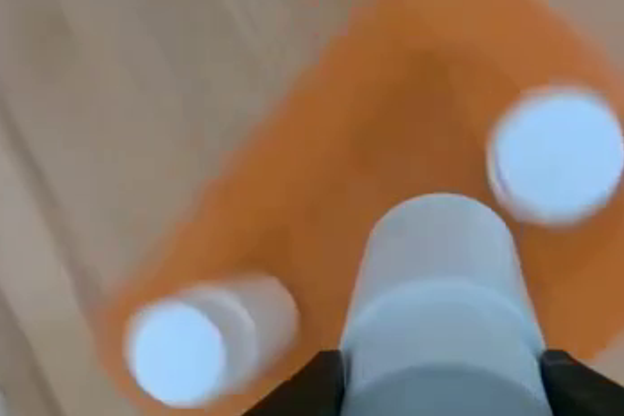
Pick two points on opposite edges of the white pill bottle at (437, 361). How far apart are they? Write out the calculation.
True size ≈ 3.2 cm
Edge pixels: (348, 361), (538, 361)
Size in pixels = 538 − 348 = 190 px
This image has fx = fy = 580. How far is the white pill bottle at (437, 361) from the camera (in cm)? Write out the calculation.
Depth = focal length × true size ÷ size in pixels = 580 × 3.2 ÷ 190 = 9.8 cm
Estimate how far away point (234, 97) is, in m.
0.255
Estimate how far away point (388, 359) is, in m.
0.094
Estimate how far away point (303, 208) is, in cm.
25.5
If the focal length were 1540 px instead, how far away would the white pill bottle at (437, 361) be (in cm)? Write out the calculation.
Depth = focal length × true size ÷ size in pixels = 1540 × 3.2 ÷ 190 = 25.9 cm
